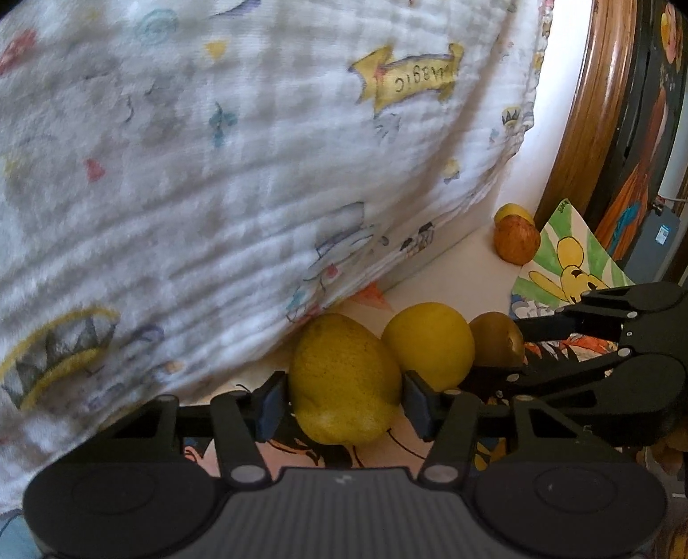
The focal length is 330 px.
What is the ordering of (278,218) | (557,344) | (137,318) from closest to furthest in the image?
(137,318), (278,218), (557,344)

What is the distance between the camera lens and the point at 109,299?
2.41 inches

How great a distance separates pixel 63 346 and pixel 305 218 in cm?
8.0

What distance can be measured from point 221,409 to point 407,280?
0.749 ft

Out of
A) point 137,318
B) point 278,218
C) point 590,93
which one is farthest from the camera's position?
point 590,93

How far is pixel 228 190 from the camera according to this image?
0.075 metres

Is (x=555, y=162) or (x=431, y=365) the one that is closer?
(x=431, y=365)

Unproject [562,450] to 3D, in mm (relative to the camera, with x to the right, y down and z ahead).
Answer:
(49, 38, 54)

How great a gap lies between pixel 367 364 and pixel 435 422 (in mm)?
48

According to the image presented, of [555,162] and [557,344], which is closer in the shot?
[557,344]

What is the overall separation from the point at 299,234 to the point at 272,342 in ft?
0.175

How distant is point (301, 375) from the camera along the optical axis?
0.137m

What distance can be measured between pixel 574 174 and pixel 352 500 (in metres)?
0.529

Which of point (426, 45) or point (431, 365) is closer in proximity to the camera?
point (426, 45)

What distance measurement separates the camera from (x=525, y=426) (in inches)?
2.75

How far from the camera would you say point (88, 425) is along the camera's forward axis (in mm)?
67

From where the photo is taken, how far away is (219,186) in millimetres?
72

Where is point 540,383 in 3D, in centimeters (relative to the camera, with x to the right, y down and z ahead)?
(9.3, 4.8, 13.0)

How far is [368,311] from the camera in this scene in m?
0.232

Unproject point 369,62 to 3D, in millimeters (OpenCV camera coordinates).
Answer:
(8, -66, 84)

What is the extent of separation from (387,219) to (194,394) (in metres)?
0.112

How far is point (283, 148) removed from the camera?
8.1cm

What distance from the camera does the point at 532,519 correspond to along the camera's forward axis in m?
0.037
